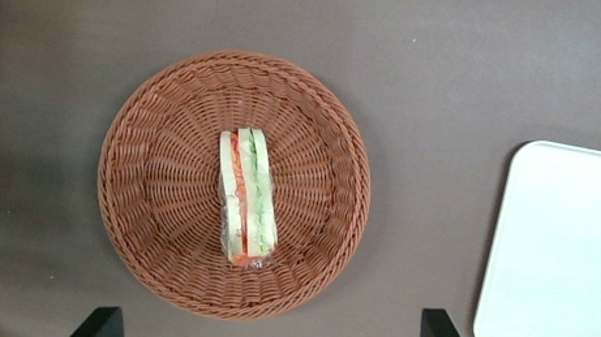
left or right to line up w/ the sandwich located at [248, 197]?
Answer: left
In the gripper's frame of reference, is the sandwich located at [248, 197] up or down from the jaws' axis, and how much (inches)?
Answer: down by 1.9 inches
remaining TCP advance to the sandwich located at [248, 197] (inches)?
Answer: 13.4 inches
